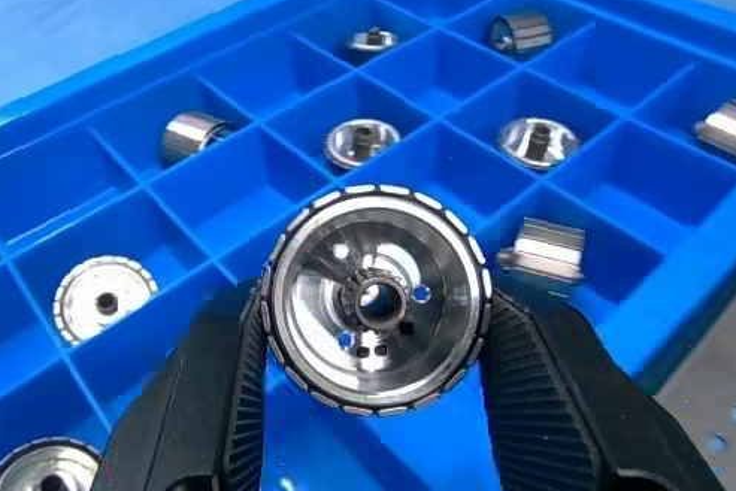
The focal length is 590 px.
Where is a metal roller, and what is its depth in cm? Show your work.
Pixel: (376, 284)
Opposite edges: (336, 406), (416, 192)
Span in the image = sqrt((416 - 336)^2 + (406 - 192)^2) = 228 px
Physical span: about 3.5 cm
Distance from the camera = focal length * physical span / span in the image = 590 * 3.5 / 228 = 9.1 cm
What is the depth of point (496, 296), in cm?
8.6
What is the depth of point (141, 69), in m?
0.253
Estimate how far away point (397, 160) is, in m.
0.240
